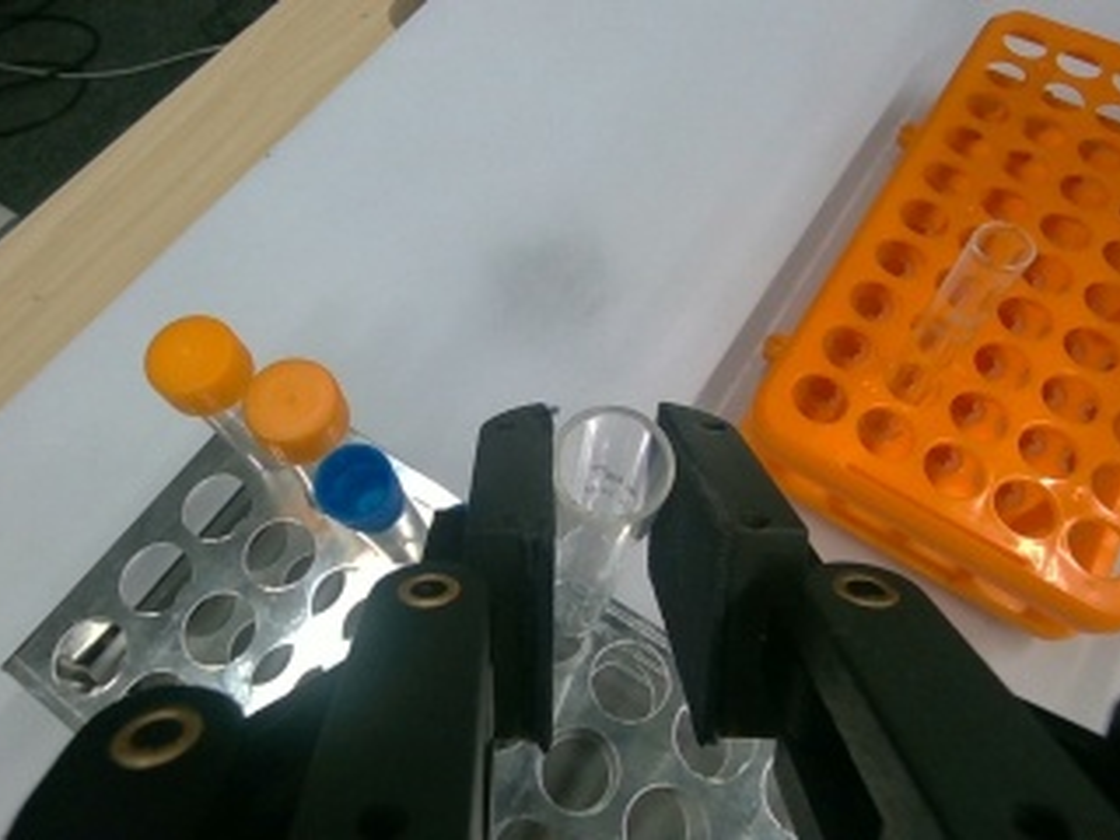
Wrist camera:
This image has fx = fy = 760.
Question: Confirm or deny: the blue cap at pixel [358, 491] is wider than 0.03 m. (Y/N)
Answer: N

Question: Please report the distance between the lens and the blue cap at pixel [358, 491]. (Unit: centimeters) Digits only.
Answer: 15.1

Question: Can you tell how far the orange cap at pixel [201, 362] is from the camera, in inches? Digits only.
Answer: 6.5

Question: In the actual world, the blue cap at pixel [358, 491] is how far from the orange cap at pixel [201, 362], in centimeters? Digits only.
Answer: 4.9

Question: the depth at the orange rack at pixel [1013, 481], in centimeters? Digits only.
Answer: 23.1

